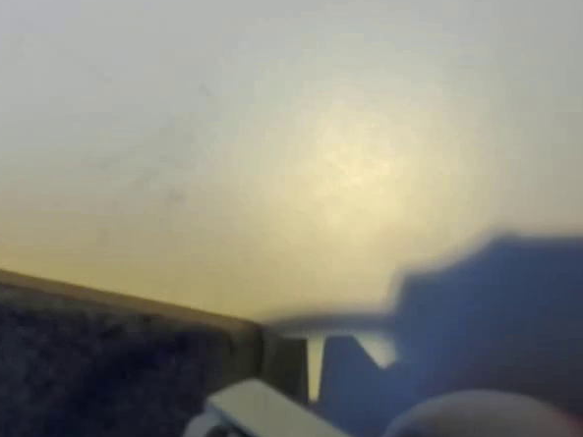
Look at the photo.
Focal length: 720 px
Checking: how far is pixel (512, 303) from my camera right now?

I'd estimate 16.3 cm.

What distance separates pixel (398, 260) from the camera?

Looks like 17.1 cm.

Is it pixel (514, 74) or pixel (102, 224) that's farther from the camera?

Pixel (102, 224) is the more distant one.

